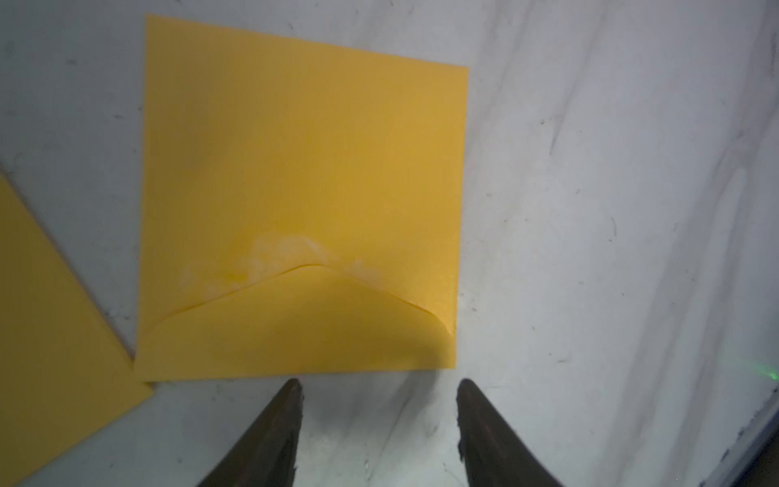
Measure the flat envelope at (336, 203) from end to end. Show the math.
True size ≈ 11.1 cm
Edges: (141, 197), (460, 207)
Apparent size = √((460 − 141)² + (207 − 197)²) = 319 px
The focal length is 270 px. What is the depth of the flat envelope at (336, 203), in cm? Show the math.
Depth = focal length × true size ÷ apparent size = 270 × 11.1 ÷ 319 = 9.4 cm
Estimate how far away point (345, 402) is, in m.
0.103
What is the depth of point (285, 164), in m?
0.095
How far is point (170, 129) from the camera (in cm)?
8.9
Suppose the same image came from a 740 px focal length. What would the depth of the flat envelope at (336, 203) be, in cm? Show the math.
Depth = focal length × true size ÷ apparent size = 740 × 11.1 ÷ 319 = 25.7 cm
